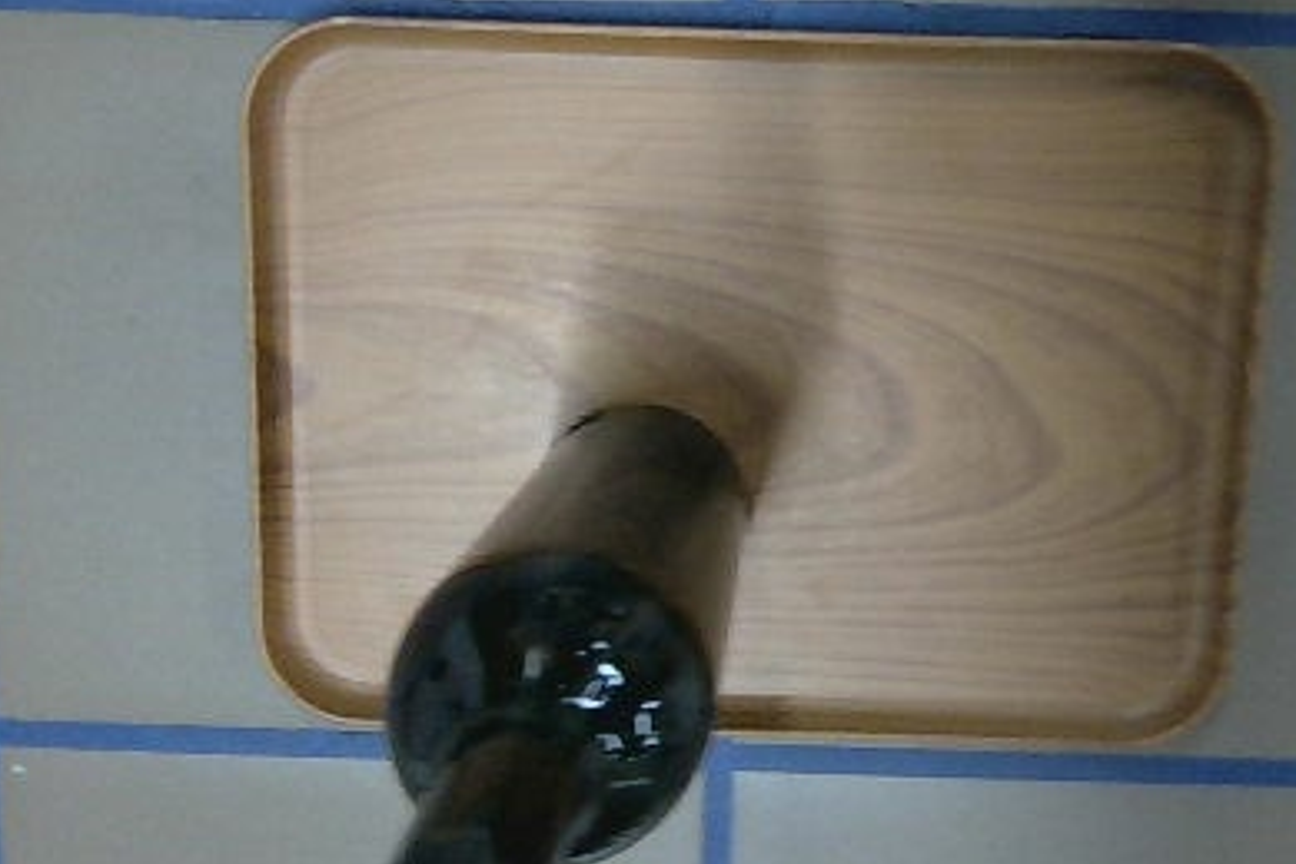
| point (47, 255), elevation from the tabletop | 0.000 m |
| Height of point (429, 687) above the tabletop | 0.165 m |
